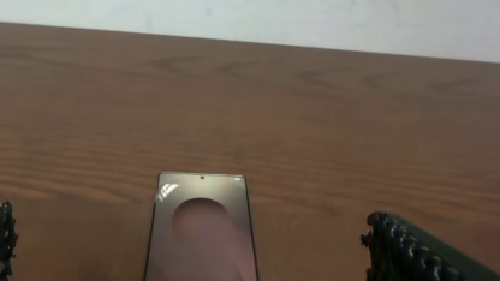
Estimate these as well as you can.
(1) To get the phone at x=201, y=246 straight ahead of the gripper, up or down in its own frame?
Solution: down
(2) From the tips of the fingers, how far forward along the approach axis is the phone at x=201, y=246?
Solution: 136 mm
